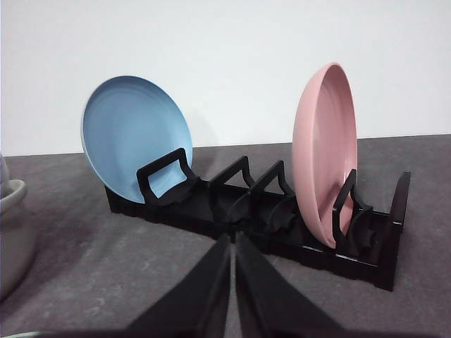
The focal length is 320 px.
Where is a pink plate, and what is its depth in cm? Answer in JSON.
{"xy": [328, 151], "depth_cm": 40.2}
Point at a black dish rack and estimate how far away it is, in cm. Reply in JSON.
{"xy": [282, 218], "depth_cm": 41.6}
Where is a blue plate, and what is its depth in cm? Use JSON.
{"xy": [134, 138], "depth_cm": 50.7}
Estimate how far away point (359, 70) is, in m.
0.67
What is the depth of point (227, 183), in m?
0.57
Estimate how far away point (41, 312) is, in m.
0.32
